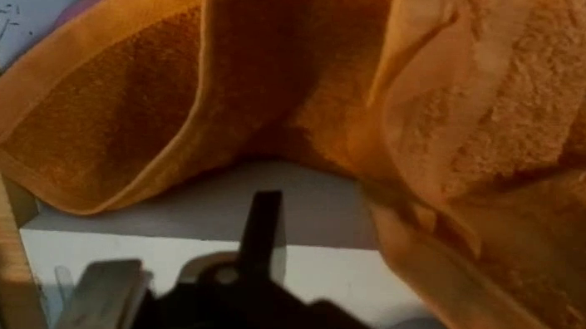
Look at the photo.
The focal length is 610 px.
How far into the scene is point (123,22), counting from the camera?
The z-distance from the camera to point (123,22) is 24.0 cm.
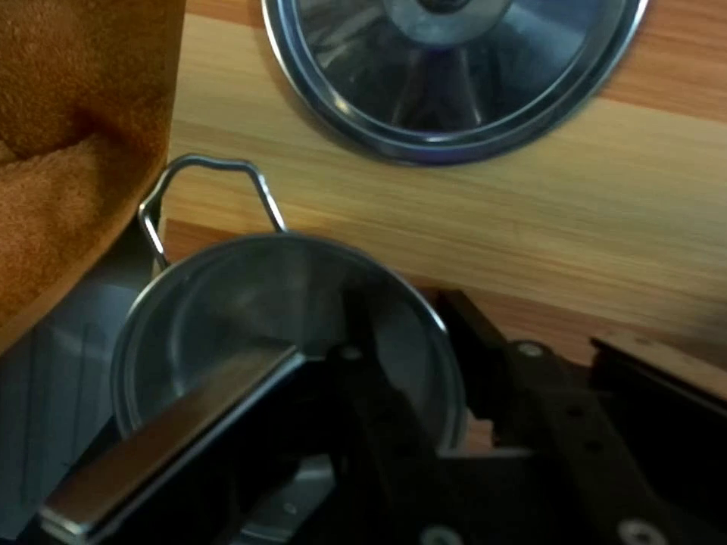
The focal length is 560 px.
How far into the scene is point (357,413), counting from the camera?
The z-distance from the camera to point (357,413) is 10.2 cm.
